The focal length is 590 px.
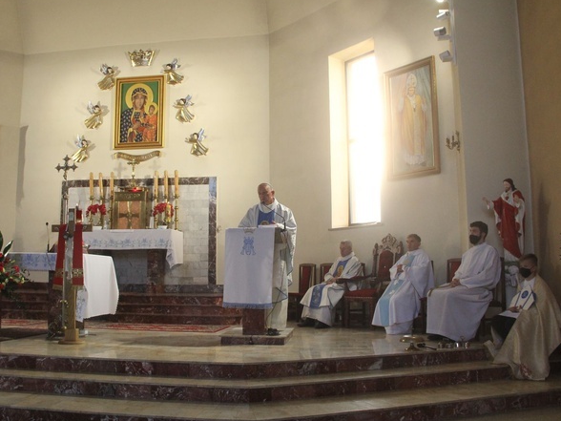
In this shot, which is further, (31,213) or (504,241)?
(31,213)

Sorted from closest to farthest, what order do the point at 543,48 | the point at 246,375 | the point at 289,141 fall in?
the point at 246,375, the point at 543,48, the point at 289,141

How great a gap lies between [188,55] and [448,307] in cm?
774

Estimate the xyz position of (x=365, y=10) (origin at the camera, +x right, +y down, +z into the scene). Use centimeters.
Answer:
(143, -337, 995)

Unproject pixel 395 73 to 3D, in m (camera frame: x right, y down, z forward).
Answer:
(1.80, -2.16, 9.32)

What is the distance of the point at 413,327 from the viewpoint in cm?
812

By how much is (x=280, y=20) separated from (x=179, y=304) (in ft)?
18.9

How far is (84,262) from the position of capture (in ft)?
22.2

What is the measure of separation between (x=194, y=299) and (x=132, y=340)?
297 cm

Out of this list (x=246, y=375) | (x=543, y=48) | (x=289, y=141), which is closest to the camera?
(x=246, y=375)

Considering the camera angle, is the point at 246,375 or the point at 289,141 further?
the point at 289,141

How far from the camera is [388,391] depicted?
5.14 metres

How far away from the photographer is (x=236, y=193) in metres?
11.4

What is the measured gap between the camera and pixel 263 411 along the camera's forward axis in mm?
4370

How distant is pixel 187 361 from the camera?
16.8 feet

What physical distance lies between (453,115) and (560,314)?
3.41 metres

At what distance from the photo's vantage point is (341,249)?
9.17 metres

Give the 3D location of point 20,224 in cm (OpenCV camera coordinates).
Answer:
(-535, 29, 1182)

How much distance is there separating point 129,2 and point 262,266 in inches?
314

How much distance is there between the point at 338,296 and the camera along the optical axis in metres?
8.62

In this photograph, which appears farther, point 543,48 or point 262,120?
point 262,120

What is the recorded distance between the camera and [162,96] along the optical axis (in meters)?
11.9

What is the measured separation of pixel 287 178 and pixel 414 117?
2.92 meters
